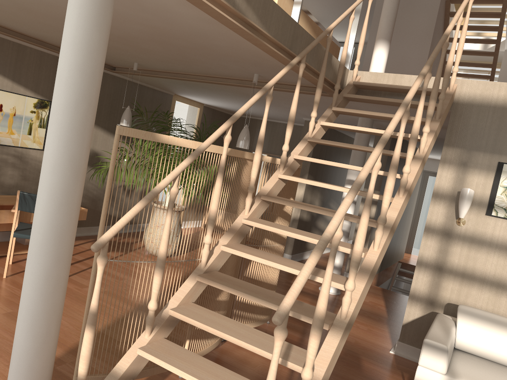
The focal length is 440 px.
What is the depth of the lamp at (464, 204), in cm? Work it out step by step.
Edge pixels: (468, 188), (458, 226)
Physical size ≈ 35.3 cm
Size in pixels = √((468 − 458)² + (226 − 188)²) = 39 px
Distance from the camera = focal length × physical size ÷ size in pixels = 440 × 35.3 ÷ 39 = 398.3 cm
